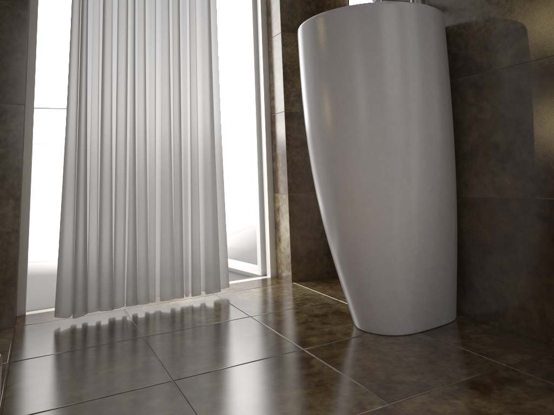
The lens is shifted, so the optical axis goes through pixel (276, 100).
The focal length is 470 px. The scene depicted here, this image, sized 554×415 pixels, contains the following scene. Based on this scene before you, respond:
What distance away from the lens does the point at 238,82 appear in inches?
93.1

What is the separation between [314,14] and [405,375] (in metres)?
1.55

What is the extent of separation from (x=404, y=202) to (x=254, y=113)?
1.09 meters

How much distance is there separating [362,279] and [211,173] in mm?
729

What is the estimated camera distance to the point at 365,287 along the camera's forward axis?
50.2 inches

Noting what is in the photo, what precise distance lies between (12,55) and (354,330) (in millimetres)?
1408

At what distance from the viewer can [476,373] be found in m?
1.01

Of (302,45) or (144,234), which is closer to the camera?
(302,45)

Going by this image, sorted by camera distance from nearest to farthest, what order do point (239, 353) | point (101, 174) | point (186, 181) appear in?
point (239, 353)
point (101, 174)
point (186, 181)

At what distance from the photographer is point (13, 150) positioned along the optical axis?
1.55 m

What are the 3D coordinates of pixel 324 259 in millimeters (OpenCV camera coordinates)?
(204, 688, 2015)

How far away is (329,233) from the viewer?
1356 millimetres

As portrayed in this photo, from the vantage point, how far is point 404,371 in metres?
1.04

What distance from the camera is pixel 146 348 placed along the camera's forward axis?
1.24m

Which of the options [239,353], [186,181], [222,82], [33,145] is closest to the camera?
[239,353]

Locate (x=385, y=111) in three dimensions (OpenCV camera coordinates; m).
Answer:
(0.29, 0.03, 1.24)

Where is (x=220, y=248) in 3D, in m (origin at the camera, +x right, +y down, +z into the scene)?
(-0.22, 0.57, 1.80)

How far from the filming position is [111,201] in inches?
63.2

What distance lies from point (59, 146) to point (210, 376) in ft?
10.7

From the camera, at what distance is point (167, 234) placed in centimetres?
167

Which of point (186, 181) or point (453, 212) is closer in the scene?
point (453, 212)

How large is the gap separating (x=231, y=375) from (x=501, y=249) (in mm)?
790
